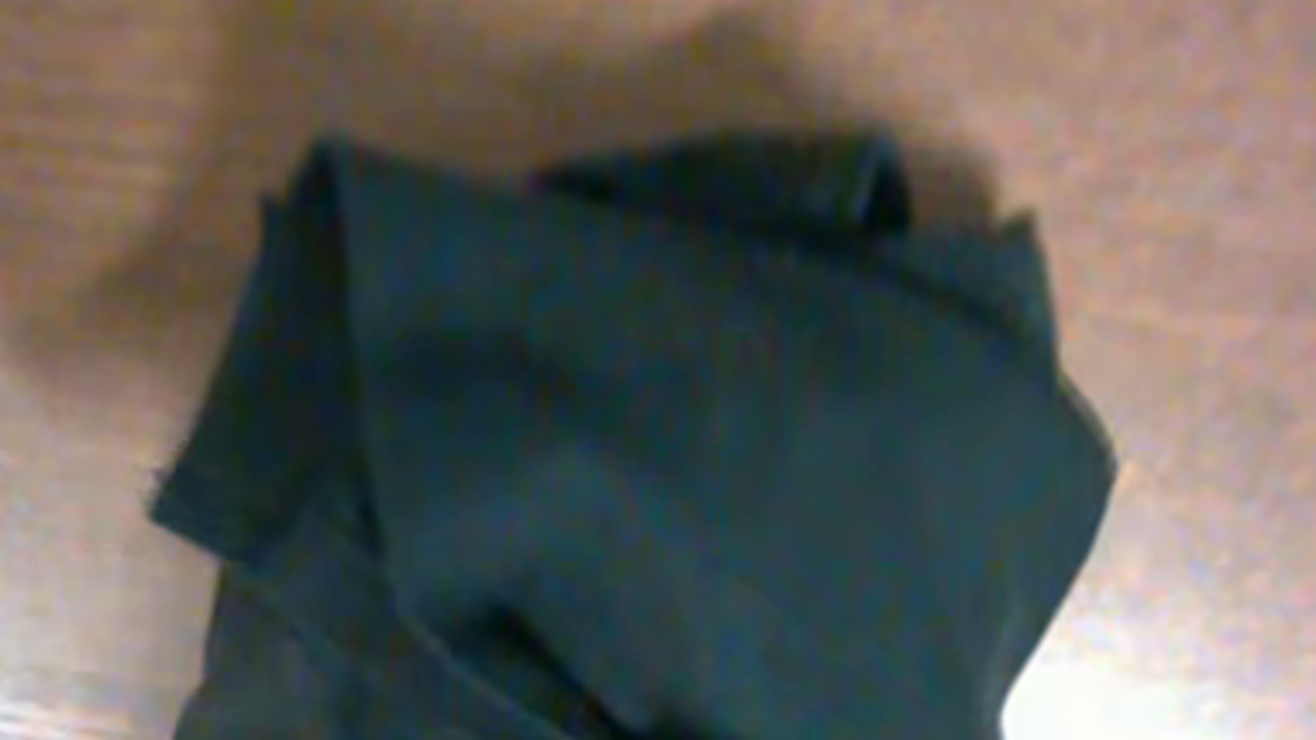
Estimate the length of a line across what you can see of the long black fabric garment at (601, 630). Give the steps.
Physical span ≈ 19.4 cm
Edges: (217, 612), (1029, 651)
Span in the image = √((1029 − 217)² + (651 − 612)²) = 813 px
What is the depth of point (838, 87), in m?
0.25
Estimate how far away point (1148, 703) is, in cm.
26.7
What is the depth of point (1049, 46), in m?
0.24
